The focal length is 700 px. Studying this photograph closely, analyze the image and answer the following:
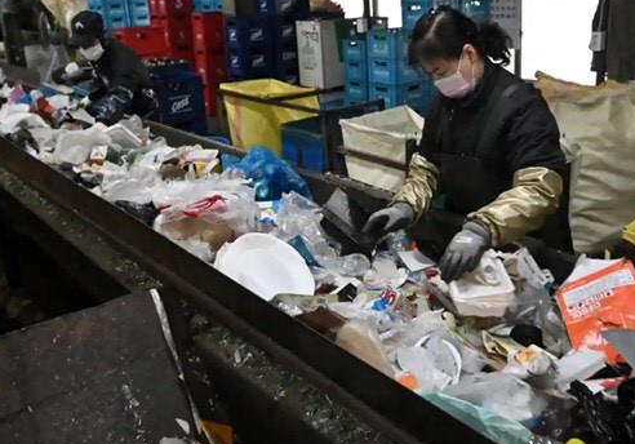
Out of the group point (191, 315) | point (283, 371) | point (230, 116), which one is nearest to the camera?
point (283, 371)

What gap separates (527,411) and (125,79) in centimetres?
361

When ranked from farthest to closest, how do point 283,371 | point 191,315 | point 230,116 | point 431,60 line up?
point 230,116 > point 431,60 > point 191,315 > point 283,371

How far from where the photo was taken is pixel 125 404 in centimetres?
139

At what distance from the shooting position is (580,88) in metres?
3.90

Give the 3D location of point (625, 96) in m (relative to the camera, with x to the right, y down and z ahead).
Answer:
(1.58, -0.65, 3.64)

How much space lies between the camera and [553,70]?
5.67 metres

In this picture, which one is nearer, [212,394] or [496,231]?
[212,394]

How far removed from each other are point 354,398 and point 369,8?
635 centimetres

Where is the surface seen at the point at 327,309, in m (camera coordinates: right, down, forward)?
(0.02, 0.20, 1.58)

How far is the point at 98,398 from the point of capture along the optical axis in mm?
1377

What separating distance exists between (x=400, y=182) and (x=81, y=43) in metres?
2.21

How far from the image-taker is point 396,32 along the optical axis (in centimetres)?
541

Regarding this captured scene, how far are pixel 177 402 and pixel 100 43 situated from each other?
3.44 metres

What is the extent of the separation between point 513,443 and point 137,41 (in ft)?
23.9

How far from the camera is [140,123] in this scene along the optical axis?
3543mm

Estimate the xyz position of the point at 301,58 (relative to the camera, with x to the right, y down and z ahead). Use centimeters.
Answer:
(-16, -164, 704)

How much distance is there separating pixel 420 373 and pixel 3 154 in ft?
7.68

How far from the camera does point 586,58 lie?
5.36 metres

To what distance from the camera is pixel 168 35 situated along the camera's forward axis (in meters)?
7.85

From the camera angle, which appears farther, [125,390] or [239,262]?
[239,262]

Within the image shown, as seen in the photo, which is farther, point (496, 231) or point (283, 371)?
point (496, 231)

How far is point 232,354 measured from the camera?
148cm
